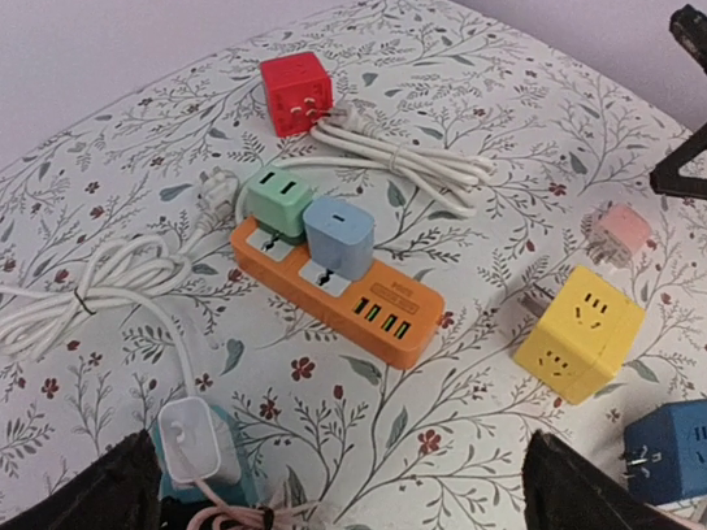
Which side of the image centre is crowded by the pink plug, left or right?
right
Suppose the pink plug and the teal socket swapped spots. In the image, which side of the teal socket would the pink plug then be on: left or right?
left
